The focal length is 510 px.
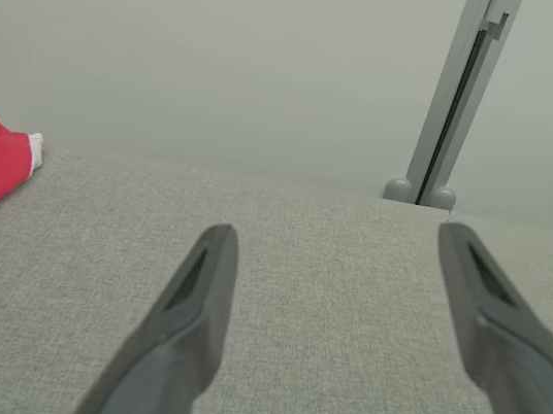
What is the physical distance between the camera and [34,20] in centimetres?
66.3

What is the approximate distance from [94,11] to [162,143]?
187 mm

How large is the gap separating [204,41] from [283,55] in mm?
100

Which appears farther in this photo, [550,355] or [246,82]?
[246,82]

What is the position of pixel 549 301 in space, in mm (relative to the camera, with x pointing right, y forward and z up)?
(184, 319, -64)

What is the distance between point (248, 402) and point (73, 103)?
60.1 centimetres

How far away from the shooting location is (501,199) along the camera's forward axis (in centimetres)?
75.1

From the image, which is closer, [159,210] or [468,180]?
[159,210]

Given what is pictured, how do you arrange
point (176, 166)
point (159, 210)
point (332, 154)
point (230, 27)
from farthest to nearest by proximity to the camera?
point (332, 154), point (230, 27), point (176, 166), point (159, 210)

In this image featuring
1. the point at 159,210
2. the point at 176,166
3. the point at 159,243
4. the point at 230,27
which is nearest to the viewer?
the point at 159,243

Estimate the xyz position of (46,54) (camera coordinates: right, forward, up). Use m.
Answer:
(-0.289, 0.684, 0.195)

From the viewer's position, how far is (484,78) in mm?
660

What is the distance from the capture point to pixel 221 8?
641mm

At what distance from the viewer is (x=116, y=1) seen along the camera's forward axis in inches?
25.42

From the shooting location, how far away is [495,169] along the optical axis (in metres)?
0.726

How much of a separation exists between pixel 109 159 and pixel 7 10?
14.77 inches

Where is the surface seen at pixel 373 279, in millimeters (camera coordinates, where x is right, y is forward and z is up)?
(62, 312, -46)

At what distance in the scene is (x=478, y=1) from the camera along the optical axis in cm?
61.2

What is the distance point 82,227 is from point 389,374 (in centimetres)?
19.6

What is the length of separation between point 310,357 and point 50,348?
4.55 inches

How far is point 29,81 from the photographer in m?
0.705

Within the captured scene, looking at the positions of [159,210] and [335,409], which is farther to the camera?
[159,210]

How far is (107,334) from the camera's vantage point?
0.246 m
